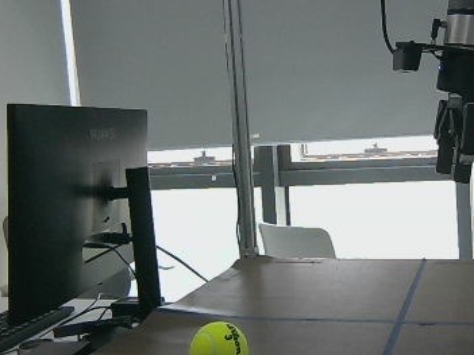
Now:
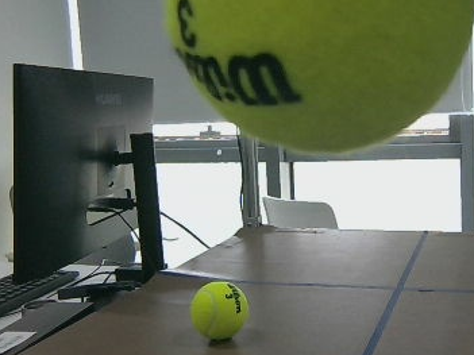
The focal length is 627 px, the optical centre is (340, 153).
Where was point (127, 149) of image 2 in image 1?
[122, 183]
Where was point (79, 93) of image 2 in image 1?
[73, 130]
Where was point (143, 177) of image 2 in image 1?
[139, 213]
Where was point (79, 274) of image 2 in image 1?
[74, 309]
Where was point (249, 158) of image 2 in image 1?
[244, 186]
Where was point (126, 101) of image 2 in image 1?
[120, 135]
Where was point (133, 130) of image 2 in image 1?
[128, 164]
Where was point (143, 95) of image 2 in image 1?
[138, 127]
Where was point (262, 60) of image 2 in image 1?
moved
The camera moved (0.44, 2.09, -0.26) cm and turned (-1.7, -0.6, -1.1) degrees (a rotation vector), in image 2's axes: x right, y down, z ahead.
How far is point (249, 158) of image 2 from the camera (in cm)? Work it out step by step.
In image 1: (244, 186)
Lens distortion: small
Without the rotation = (244, 186) rotated by (1.7, 0.6, 1.1) degrees = (250, 166)
Disparity in y = 166 - 158 = 8 px, too small to triangulate
Depth by eye: about 138.9 cm
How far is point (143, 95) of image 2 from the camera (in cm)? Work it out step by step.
In image 1: (138, 127)
Lens distortion: small
Without the rotation = (138, 127) rotated by (1.7, 0.6, 1.1) degrees = (146, 105)
Disparity in y = 105 - 95 = 10 px
Pixels from centre = 105 - 153 = -48 px
Depth = (focal length * move down - pixels from centre * move ahead) / disparity = (627 * 2.09 - (-48) * (-0.26)) / 10 = (1310.43 - 12.48) / 10 = 1297.95 / 10 = 129.8 cm
